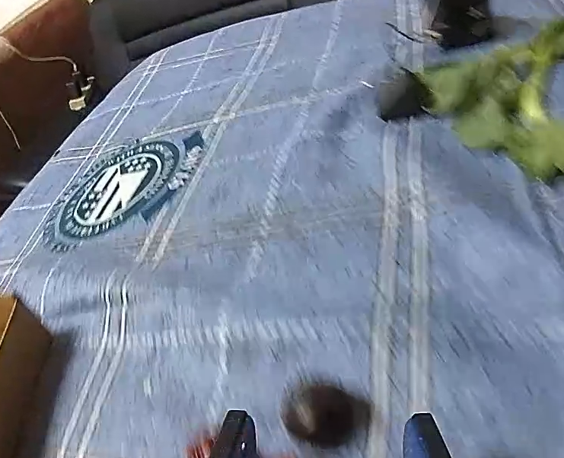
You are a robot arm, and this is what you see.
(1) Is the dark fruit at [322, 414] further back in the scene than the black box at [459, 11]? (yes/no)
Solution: No.
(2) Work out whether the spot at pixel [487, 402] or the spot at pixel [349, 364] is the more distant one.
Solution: The spot at pixel [349, 364].
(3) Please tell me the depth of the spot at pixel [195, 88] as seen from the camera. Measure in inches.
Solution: ~18.8 inches.
